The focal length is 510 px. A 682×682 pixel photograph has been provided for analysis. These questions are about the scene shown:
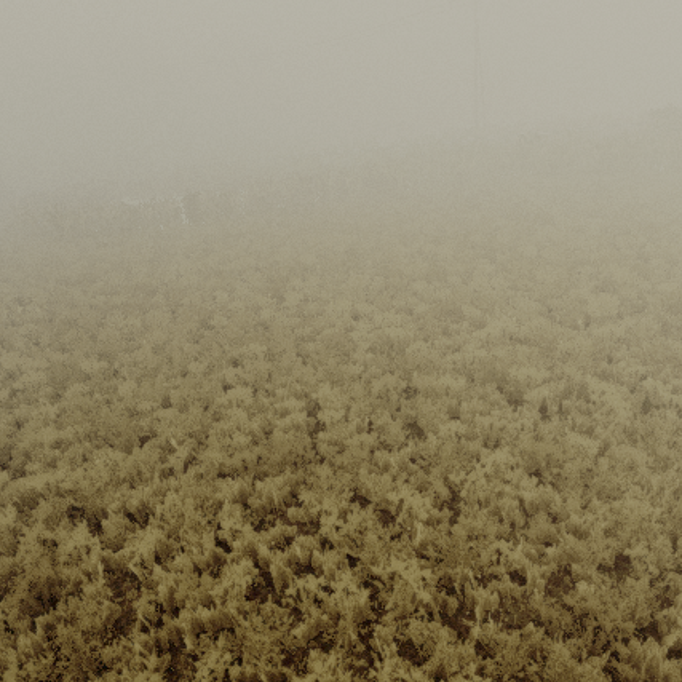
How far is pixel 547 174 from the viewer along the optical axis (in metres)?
26.6

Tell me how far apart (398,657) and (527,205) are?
1910cm

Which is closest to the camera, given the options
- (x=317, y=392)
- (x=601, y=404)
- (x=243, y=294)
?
(x=601, y=404)

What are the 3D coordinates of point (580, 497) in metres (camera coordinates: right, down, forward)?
(3.10, 2.03, 6.71)

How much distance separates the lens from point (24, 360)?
40.6 feet

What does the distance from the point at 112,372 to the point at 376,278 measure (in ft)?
24.8

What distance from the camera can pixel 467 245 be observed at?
1688 centimetres

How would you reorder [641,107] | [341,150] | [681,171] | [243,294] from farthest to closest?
[641,107] → [341,150] → [681,171] → [243,294]

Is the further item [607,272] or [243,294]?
[243,294]

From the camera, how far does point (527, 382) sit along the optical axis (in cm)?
888

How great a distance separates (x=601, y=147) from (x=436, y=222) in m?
12.1

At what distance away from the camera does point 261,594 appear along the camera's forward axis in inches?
233

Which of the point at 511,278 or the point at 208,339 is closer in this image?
the point at 208,339

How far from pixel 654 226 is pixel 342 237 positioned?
1012cm

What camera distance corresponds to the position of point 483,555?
5.68 metres

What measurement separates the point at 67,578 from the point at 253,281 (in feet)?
35.4

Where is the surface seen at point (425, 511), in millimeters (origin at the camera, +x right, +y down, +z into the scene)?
(1040, 2110, 6343)

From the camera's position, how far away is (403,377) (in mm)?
9481

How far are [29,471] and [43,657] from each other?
3.81 meters

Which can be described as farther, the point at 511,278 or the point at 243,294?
the point at 243,294

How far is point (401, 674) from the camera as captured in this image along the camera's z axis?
4.49 meters

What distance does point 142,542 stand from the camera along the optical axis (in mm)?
6237
